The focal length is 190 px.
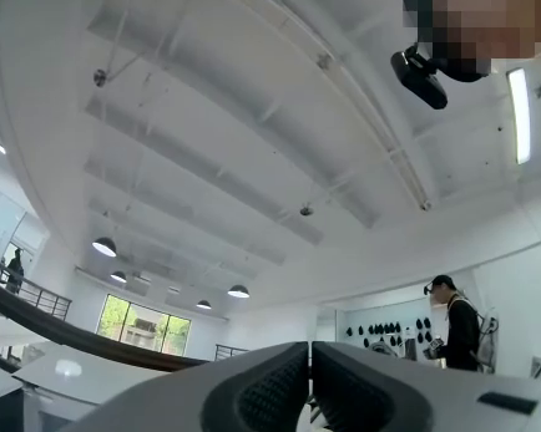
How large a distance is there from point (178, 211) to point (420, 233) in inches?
197.52

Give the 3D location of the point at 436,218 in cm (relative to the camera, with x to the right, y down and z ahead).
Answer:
(279.5, -6.1, 244.0)

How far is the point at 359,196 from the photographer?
3130 millimetres

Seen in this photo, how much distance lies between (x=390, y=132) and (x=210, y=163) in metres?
2.834

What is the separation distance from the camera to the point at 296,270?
4.713 metres

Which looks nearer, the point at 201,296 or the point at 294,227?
the point at 294,227

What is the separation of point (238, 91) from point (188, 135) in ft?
3.708

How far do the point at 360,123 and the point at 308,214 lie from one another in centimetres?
142.5

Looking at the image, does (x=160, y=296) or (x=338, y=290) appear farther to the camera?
(x=160, y=296)

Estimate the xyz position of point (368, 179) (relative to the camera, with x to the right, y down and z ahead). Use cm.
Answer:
(156.9, -63.8, 280.8)

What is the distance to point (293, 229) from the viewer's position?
13.632 ft

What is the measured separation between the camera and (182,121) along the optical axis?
8.968 ft

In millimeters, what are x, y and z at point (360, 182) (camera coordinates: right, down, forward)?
(1474, -600, 2892)

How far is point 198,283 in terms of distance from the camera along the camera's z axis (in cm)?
648.3

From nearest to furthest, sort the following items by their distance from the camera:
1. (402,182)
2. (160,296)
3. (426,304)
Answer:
(402,182) < (426,304) < (160,296)

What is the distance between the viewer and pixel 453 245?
2037 millimetres

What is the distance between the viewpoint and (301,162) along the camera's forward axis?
280.7cm

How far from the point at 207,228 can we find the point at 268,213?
5.377 feet

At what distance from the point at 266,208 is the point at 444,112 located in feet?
11.045

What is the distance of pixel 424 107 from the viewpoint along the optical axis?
168.7 cm

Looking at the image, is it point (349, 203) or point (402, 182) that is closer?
point (402, 182)

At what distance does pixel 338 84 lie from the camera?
1.745 meters

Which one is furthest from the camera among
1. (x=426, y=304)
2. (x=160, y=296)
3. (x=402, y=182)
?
(x=160, y=296)
